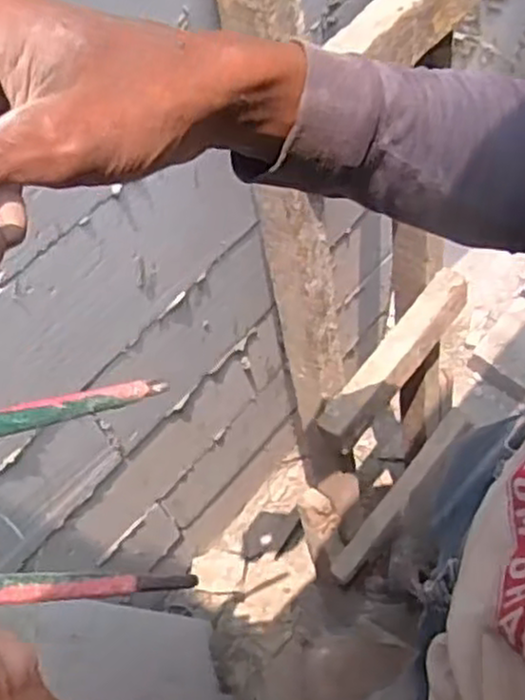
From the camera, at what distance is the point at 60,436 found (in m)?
0.815

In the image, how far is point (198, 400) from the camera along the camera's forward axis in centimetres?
103.8

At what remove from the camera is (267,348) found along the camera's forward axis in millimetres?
1150

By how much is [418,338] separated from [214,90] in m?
0.646

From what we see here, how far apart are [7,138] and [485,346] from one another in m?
1.563

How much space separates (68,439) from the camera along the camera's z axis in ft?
2.727

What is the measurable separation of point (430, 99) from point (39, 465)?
602mm

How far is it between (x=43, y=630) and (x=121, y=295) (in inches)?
16.64

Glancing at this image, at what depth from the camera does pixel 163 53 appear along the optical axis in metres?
0.294

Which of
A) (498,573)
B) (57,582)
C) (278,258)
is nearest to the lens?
(57,582)

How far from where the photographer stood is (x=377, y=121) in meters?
0.348

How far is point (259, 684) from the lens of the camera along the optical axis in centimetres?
129.9

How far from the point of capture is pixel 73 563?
3.477 feet

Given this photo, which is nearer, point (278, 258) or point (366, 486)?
point (278, 258)

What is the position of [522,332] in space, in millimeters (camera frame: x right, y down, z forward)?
(594, -39, 1625)

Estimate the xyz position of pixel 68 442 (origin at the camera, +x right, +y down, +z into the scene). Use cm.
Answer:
(-20.8, 10.3, 83.4)

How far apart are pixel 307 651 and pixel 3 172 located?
4.079 feet

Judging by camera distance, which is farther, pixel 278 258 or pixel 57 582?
pixel 278 258

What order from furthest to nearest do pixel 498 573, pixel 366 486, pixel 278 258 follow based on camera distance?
1. pixel 366 486
2. pixel 278 258
3. pixel 498 573

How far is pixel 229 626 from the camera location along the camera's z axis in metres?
1.346

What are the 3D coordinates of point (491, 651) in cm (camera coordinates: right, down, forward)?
(14.1, 18.7, 43.4)

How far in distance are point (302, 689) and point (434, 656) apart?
0.886 m
